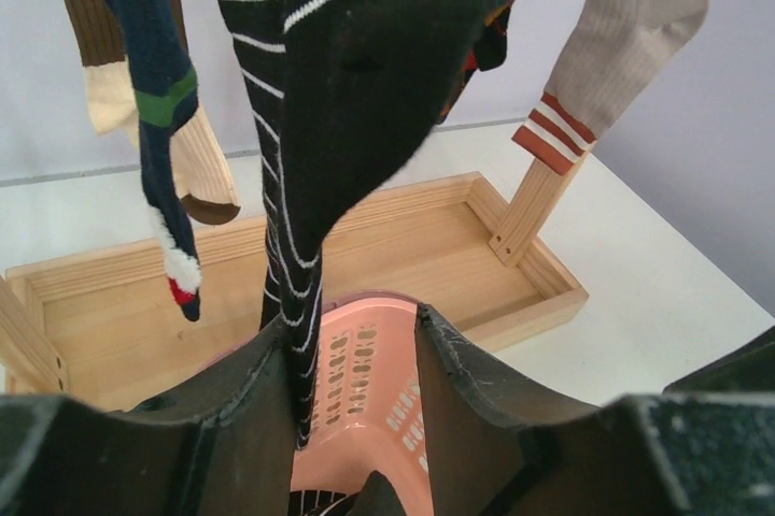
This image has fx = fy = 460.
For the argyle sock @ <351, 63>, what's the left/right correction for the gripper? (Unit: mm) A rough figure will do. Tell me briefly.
For the argyle sock @ <351, 63>: 1 millimeter left.
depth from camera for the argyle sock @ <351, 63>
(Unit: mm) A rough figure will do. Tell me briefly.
Roughly 81 millimeters from the viewpoint.
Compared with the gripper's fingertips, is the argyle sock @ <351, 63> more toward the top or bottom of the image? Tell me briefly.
The argyle sock @ <351, 63> is nearer the top of the image than the gripper's fingertips.
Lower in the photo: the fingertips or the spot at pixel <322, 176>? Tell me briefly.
The fingertips are lower in the photo.
